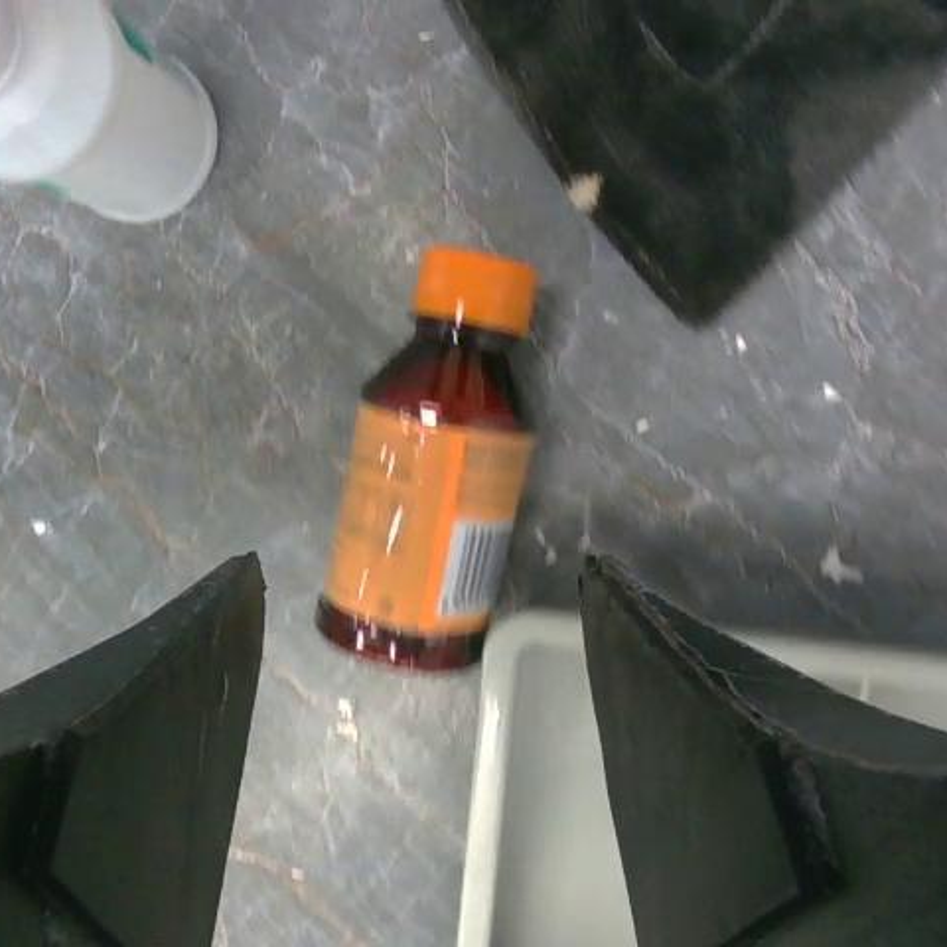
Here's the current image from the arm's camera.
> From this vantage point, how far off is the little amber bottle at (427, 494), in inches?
I'd say 7.6 inches.
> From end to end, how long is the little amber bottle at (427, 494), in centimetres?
Approximately 9.8 centimetres.
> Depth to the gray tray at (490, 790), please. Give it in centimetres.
Somewhere near 20.9 centimetres.
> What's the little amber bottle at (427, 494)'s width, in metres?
Around 0.043 metres, I'd say.
